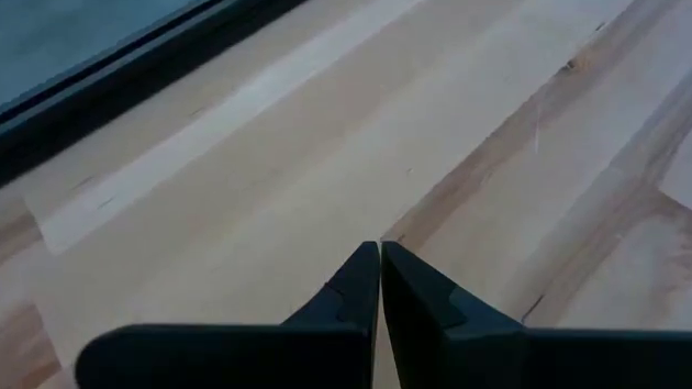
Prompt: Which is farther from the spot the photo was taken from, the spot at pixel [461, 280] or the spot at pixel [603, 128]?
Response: the spot at pixel [603, 128]

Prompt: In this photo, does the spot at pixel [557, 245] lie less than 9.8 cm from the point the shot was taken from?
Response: nope

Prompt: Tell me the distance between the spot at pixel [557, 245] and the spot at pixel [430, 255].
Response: 5.1 cm

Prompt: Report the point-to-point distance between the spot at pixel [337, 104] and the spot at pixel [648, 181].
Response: 14.7 cm

